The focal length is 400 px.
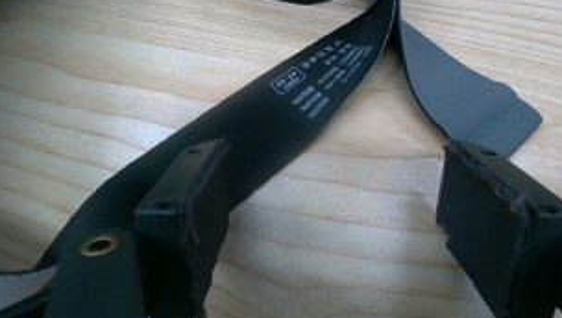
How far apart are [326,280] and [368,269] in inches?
0.44

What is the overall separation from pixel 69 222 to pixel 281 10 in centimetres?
10.1

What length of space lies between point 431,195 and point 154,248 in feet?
0.25

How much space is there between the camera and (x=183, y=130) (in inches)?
4.02

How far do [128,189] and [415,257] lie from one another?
0.07 metres

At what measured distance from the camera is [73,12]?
151mm

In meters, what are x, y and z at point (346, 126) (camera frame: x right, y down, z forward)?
(0.020, -0.010, 0.123)

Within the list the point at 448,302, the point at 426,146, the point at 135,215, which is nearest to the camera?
the point at 135,215

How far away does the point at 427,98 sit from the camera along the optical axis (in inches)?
4.82

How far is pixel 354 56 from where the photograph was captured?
127 millimetres

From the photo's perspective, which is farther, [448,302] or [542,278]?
[448,302]

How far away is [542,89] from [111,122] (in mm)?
138

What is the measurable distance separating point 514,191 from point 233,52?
0.328ft

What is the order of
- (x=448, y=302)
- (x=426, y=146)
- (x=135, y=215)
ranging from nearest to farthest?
(x=135, y=215) → (x=448, y=302) → (x=426, y=146)

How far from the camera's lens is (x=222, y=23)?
5.75 inches

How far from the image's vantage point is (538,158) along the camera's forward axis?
0.12 meters

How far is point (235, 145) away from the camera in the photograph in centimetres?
10.1

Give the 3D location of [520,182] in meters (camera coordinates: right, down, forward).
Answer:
(0.044, 0.004, 0.072)

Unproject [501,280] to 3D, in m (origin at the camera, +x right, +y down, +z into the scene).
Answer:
(0.039, 0.022, 0.070)

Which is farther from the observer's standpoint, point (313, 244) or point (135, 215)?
point (313, 244)

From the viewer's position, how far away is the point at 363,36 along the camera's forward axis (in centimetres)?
13.0

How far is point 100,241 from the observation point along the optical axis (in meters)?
0.06

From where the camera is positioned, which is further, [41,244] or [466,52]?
[466,52]
